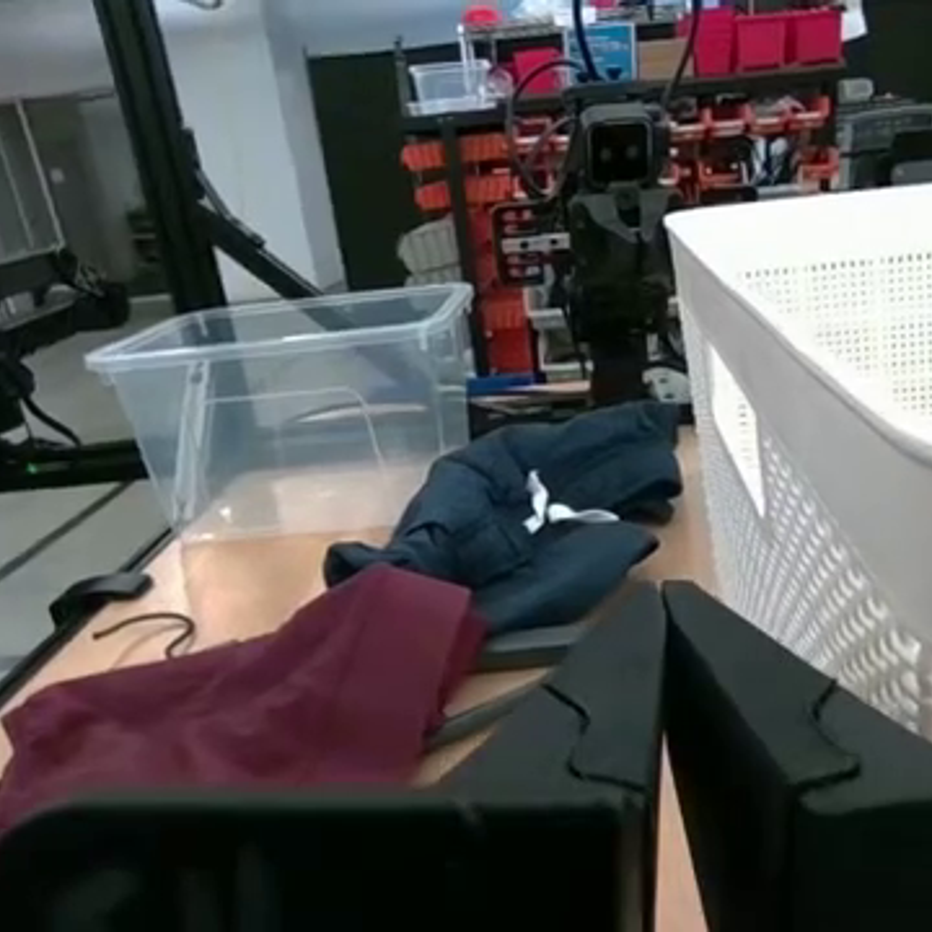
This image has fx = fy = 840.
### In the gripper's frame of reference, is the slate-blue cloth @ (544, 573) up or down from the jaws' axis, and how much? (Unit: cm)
down 17 cm

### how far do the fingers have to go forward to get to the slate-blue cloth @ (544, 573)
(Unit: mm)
332 mm

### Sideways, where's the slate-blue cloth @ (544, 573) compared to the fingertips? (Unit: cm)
left 3 cm

